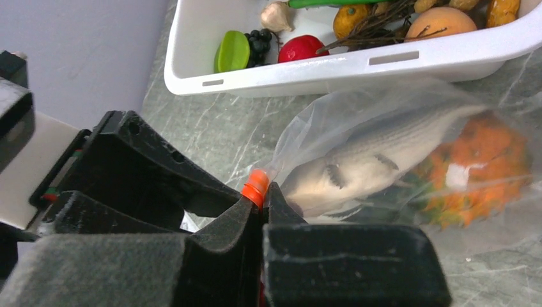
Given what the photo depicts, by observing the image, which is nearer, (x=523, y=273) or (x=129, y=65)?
(x=523, y=273)

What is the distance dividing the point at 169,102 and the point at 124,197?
0.513 meters

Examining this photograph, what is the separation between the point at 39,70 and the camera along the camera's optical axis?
544mm

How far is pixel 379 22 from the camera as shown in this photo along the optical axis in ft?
1.026

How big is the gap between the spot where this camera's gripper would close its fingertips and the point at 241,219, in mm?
56

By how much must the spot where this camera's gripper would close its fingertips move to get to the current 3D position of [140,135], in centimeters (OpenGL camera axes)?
(-7.5, 2.9, -1.6)

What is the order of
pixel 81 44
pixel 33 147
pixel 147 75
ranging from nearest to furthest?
pixel 33 147 → pixel 81 44 → pixel 147 75

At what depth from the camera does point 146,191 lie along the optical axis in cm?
18.2

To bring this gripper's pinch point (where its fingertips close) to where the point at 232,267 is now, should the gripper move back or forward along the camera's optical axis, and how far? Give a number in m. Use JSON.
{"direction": "back", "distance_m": 0.099}

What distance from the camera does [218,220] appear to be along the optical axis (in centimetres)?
9.3

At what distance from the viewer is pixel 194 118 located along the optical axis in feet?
1.890

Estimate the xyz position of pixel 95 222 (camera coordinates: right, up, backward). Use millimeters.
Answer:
(-88, -34, -135)

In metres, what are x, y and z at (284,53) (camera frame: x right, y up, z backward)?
(0.012, 0.134, -0.376)

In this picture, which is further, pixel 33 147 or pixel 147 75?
pixel 147 75

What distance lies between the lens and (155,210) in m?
0.189

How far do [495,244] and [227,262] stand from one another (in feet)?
1.115

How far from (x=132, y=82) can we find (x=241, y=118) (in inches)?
14.40

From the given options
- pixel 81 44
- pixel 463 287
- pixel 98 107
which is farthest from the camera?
pixel 98 107

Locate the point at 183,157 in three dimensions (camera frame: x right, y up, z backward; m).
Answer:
(-0.061, -0.004, -0.183)

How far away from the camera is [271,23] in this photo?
44.3 cm

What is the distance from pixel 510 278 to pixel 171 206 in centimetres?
32.8

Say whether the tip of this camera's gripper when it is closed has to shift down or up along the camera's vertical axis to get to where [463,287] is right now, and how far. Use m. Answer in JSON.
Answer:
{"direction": "down", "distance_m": 0.126}

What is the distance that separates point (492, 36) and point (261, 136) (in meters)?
0.337

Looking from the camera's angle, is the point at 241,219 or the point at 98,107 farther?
the point at 98,107

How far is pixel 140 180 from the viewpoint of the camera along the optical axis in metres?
0.178

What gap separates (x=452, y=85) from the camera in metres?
0.319

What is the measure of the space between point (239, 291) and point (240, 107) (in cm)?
46.3
